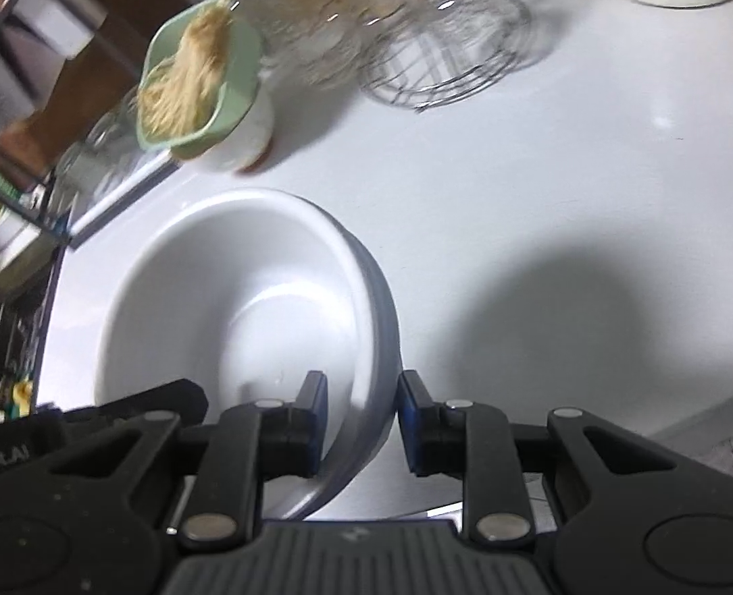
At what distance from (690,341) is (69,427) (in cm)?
28.1

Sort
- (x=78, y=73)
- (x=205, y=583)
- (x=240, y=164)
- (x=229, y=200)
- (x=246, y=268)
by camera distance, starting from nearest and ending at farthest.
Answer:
1. (x=205, y=583)
2. (x=229, y=200)
3. (x=246, y=268)
4. (x=240, y=164)
5. (x=78, y=73)

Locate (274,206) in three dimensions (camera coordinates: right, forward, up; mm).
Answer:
(-29, 153, 29)

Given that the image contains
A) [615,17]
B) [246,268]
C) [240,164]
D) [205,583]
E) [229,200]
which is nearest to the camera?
[205,583]

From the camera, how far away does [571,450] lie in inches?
3.04

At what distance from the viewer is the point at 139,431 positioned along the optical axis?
8.3 cm

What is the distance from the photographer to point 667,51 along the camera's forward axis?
0.302 m

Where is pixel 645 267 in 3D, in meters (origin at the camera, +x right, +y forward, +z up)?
(0.163, 0.260, 0.015)

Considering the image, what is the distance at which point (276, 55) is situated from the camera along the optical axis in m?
0.444

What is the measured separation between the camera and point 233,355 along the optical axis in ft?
0.624

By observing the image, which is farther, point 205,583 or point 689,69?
point 689,69

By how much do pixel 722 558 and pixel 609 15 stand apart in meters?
0.437

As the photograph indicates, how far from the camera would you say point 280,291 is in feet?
0.602

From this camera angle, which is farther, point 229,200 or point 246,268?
point 246,268

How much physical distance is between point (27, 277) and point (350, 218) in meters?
0.663

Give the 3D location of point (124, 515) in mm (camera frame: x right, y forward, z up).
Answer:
(-32, 56, -29)

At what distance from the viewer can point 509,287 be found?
0.987ft

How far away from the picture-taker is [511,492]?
6.7 cm

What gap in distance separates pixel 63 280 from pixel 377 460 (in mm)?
548

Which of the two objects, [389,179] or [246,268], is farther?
[389,179]

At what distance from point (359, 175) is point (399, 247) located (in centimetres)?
8.7

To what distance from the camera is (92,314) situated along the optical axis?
532 mm

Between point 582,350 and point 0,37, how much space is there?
1.987 feet
